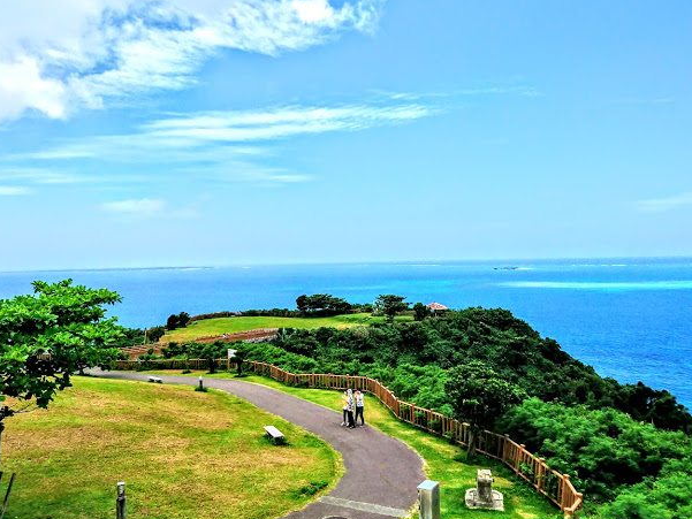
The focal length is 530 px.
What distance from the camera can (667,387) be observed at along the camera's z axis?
5895cm

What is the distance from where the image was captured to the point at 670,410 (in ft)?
119

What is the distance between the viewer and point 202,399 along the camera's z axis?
27556 millimetres

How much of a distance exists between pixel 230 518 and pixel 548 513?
8.56 meters

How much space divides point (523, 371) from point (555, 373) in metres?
2.68

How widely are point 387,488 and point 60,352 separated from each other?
1017 cm

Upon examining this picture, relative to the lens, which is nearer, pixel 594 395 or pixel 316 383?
pixel 316 383

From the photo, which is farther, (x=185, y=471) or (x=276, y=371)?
(x=276, y=371)

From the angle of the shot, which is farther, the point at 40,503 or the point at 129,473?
the point at 129,473

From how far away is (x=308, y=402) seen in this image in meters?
28.5

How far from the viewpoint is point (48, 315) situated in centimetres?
1179

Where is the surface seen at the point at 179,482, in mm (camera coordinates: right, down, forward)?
(-5099, 6813, 16116)

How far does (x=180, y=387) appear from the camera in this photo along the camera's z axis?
30789 mm

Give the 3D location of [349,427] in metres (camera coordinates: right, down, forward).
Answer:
(0.12, 7.34, 23.27)

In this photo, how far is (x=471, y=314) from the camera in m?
60.7

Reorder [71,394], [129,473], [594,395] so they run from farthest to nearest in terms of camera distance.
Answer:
[594,395] > [71,394] > [129,473]

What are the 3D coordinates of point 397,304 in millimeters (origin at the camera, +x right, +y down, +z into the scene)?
(5728, 5062, 59409)

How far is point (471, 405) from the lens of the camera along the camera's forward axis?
19075 millimetres

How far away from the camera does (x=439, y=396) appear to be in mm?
24334

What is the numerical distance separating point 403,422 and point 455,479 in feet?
23.3

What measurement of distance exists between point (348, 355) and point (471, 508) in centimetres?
2887

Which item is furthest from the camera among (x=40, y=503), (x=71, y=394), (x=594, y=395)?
(x=594, y=395)

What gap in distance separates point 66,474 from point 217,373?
2133 centimetres
